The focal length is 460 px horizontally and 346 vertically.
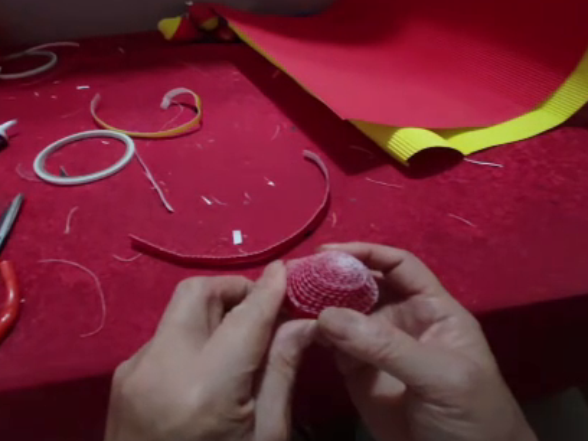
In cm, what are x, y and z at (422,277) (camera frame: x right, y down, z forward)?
(6.1, 3.4, 23.5)

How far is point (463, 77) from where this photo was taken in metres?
0.44

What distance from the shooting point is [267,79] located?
0.48 meters

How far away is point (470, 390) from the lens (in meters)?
0.19

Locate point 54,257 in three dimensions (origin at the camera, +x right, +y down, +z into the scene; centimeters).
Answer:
(-16.8, 3.4, 32.4)

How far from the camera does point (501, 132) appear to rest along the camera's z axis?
39.4 cm

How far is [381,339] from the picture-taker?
0.652 feet

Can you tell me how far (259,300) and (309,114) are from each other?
291 millimetres

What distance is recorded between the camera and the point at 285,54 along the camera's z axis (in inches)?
19.85

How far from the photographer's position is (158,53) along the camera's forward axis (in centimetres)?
53.0

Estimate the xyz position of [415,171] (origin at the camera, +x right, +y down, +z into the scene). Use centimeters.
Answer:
(9.7, -5.3, 36.9)

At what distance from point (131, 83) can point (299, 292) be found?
414 millimetres

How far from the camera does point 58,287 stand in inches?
12.13

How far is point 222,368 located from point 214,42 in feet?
1.74

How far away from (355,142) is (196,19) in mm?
364

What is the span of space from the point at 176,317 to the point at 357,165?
0.24 meters

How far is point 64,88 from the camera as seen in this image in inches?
18.94
